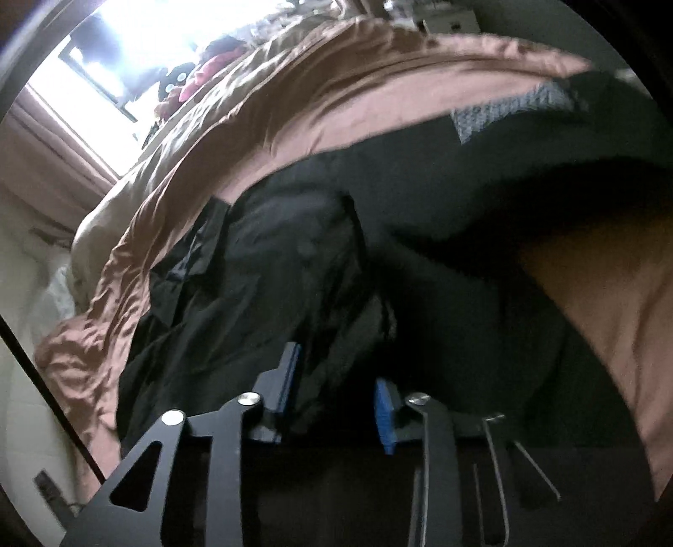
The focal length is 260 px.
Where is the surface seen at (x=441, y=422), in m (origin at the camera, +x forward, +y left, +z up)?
(0.068, -0.034, -0.043)

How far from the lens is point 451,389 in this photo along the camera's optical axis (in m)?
0.117

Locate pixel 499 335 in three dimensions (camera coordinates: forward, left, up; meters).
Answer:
(0.113, -0.087, -0.027)

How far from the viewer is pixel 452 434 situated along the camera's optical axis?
6.2 centimetres

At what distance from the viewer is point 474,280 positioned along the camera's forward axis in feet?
0.437

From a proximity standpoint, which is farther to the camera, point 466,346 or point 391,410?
point 466,346

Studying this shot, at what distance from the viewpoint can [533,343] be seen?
100 millimetres

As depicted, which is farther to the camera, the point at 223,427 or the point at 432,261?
the point at 432,261

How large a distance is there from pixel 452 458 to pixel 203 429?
7.5 cm

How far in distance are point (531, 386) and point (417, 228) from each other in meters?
0.114

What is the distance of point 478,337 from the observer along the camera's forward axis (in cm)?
11.9

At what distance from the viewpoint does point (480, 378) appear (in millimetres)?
111

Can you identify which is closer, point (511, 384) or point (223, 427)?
point (223, 427)

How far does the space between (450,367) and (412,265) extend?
0.066 metres

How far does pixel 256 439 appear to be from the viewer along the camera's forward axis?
6.9 cm

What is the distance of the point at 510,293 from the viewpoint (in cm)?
11.8

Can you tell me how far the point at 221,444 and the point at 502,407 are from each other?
4.83 inches
